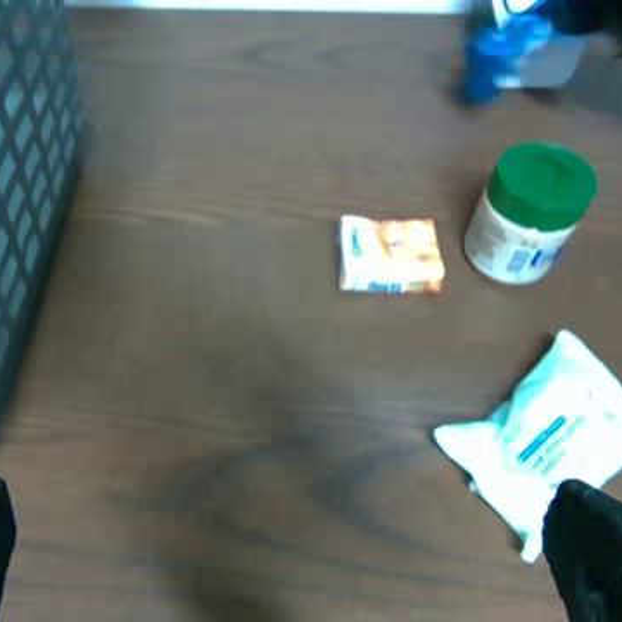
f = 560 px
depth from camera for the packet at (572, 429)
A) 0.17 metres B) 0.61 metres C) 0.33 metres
C
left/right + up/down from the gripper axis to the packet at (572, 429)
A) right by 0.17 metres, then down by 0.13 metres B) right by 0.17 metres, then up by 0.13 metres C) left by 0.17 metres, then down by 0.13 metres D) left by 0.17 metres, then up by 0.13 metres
A
